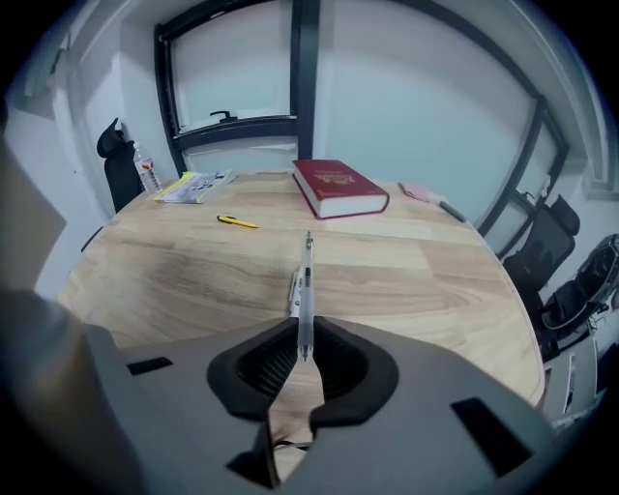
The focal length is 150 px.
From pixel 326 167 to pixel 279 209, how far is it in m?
0.207

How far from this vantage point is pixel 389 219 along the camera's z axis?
30.5cm

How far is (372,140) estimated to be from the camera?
26.59 inches

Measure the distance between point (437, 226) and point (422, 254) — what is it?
0.152m

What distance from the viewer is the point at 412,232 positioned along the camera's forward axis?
277 mm

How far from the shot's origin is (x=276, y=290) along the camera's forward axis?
184mm

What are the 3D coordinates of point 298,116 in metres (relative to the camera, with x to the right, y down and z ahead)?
(-0.041, -0.626, 0.568)

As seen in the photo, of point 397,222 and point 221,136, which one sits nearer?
point 397,222

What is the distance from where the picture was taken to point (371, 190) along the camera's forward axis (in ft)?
0.959

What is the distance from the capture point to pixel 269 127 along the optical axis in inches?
25.33

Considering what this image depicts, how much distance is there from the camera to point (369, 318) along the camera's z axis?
16.0 centimetres

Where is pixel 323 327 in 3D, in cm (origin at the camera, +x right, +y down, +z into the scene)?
(1.1, 5.5, 9.0)

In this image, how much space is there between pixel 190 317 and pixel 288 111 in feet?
3.050

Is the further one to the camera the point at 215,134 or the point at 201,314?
the point at 215,134

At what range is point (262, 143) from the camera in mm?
746

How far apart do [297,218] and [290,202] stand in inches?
2.64

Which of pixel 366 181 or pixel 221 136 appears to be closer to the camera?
pixel 366 181
